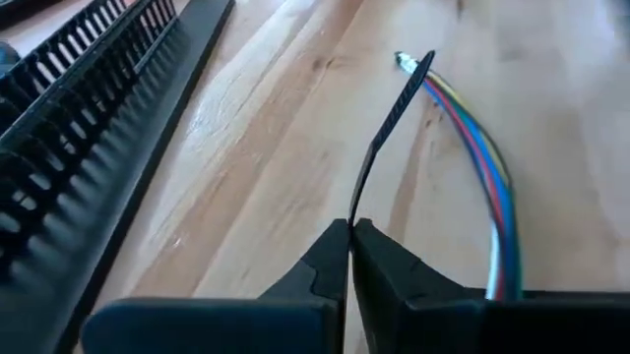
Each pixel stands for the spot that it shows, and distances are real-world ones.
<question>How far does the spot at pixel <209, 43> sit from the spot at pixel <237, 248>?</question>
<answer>0.219 meters</answer>
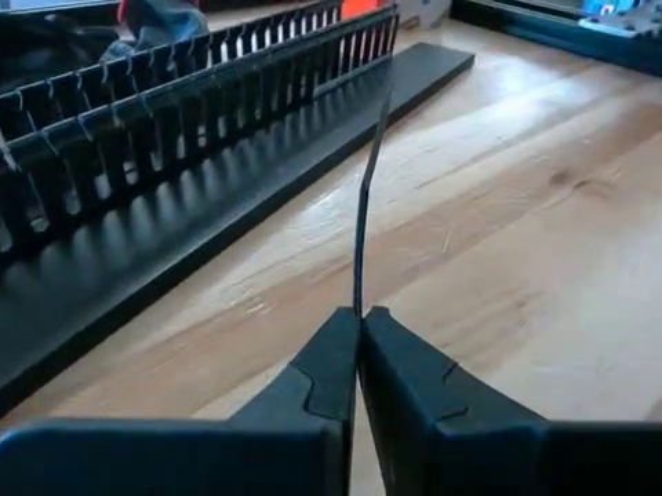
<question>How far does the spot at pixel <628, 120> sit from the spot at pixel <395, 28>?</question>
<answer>0.175 meters</answer>
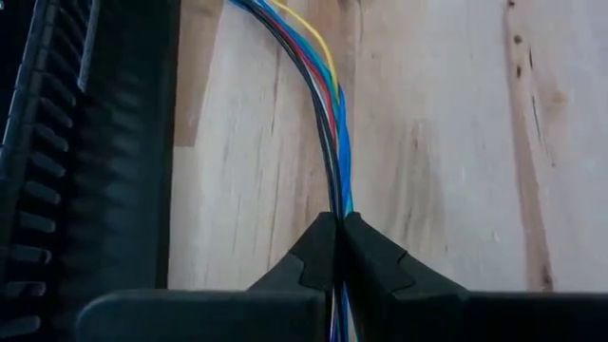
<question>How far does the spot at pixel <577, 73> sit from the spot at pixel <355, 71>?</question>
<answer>0.120 meters</answer>
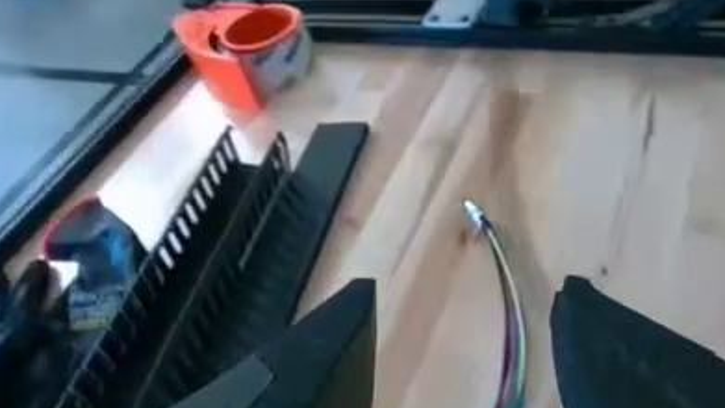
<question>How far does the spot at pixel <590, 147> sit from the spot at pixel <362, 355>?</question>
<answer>0.408 meters</answer>
